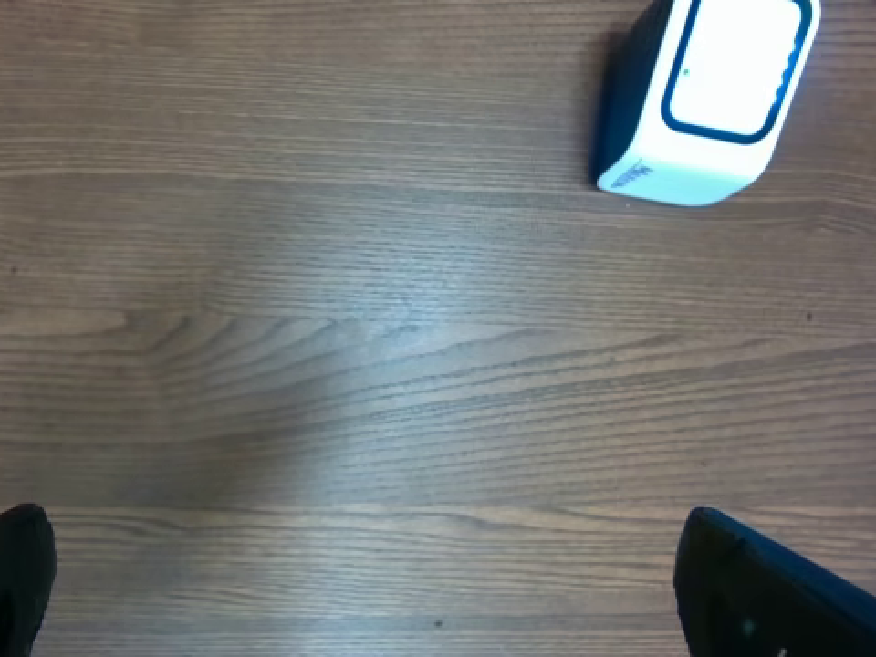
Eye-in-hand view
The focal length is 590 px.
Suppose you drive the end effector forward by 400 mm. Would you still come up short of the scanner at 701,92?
no
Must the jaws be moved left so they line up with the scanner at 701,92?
no
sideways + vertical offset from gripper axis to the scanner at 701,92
right by 201 mm; up by 46 mm
